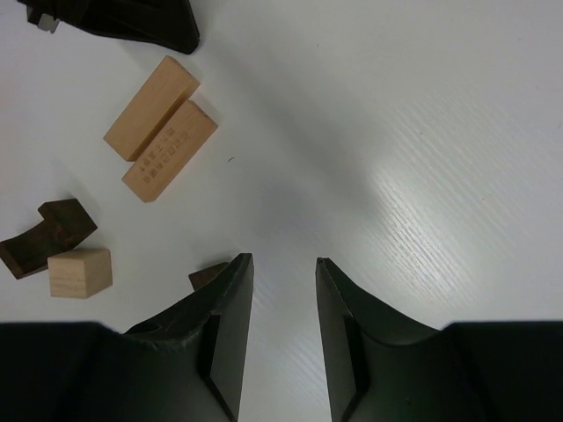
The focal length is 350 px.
| range to the spot at pixel (350, 18) | 0.220 m |
| lens-to-spot at pixel (120, 134) distance | 0.239 m |
| est. distance the spot at pixel (350, 18) to the spot at pixel (115, 229) | 0.225 m |
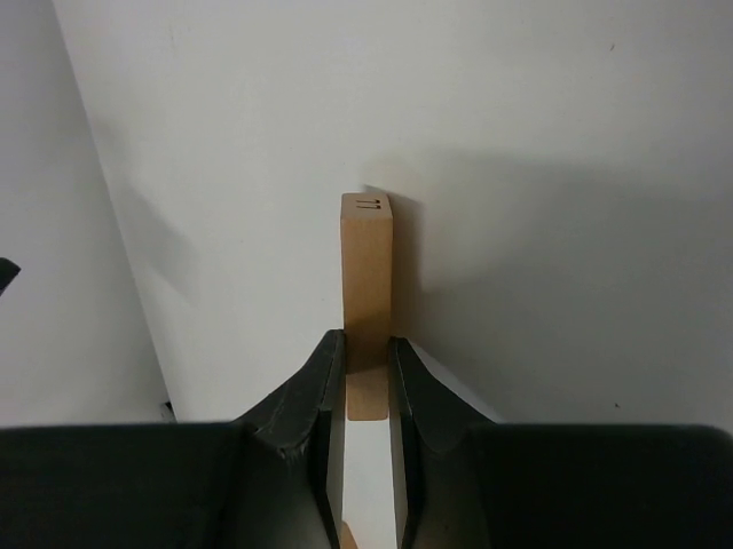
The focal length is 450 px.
| range to the spot at pixel (403, 191) | 0.136 m |
| lens-to-spot at pixel (535, 486) distance | 0.031 m |
| est. distance the spot at pixel (344, 178) to the spot at pixel (714, 440) | 0.138 m |
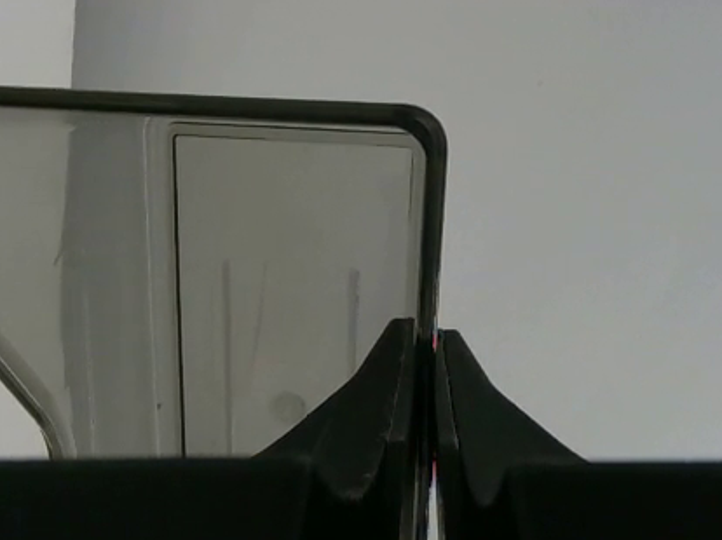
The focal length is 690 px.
| range to the spot at pixel (102, 72) | 0.464 m |
| lens-to-spot at pixel (27, 138) distance | 0.156 m |
| est. distance the spot at pixel (102, 72) to the spot at pixel (635, 199) | 0.384 m |
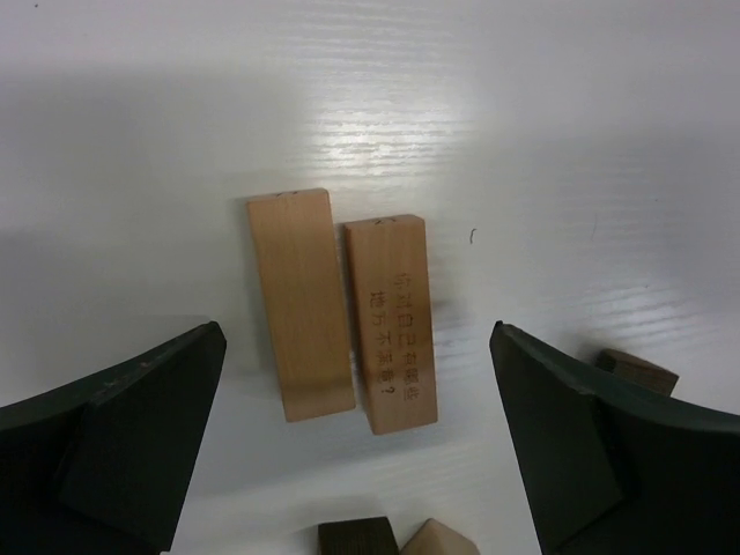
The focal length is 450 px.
| range to the spot at pixel (382, 355) | 0.153 m |
| lens-to-spot at pixel (287, 481) distance | 0.174 m |
| est. distance the spot at pixel (354, 190) to the spot at pixel (622, 513) | 0.114 m |
